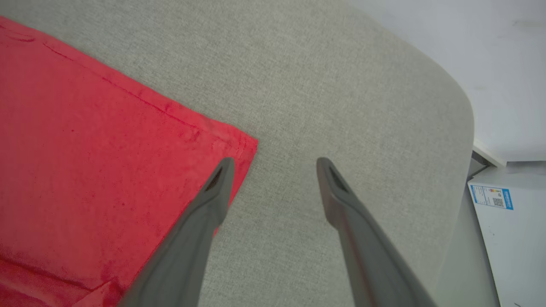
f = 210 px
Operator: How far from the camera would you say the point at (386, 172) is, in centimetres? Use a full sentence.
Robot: In camera coordinates, the point at (386, 172) has a depth of 23.5 cm.
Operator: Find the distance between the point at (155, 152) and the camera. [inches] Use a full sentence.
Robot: From the viewpoint of this photo, the point at (155, 152) is 6.9 in away.
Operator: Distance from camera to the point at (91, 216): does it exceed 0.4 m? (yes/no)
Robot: no
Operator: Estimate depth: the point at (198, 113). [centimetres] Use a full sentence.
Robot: The distance from the camera to the point at (198, 113) is 18.3 cm.
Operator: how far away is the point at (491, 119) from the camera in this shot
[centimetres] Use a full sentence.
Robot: The point at (491, 119) appears at a camera distance of 52.1 cm.
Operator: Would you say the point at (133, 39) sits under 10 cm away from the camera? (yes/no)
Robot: no
